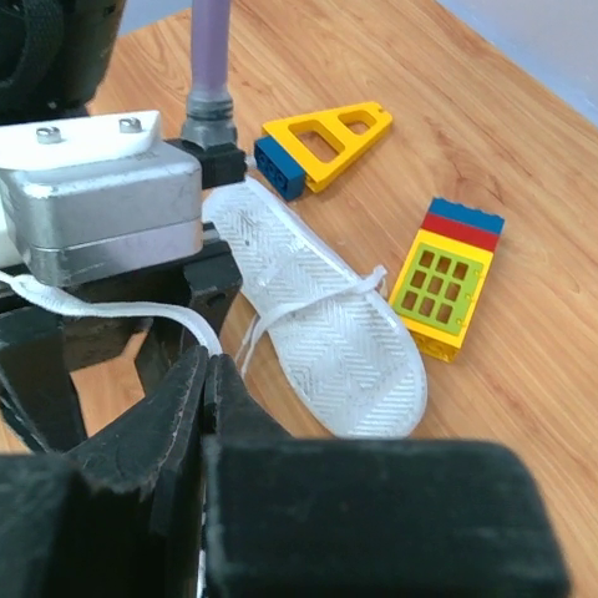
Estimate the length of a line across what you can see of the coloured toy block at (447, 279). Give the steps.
Real size ~ 6.4 cm
Endpoints: (404, 264), (480, 291)
Apparent size = sqrt((480 - 404)**2 + (291 - 264)**2) = 81 px
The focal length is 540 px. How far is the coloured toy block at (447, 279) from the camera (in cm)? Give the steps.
Distance = focal length * real size / apparent size = 540 * 6.4 / 81 = 42.7 cm
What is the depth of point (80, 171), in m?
0.120
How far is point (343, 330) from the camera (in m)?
0.394
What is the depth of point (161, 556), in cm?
6.3
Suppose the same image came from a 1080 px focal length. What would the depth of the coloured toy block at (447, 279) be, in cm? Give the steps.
Distance = focal length * real size / apparent size = 1080 * 6.4 / 81 = 85.3 cm
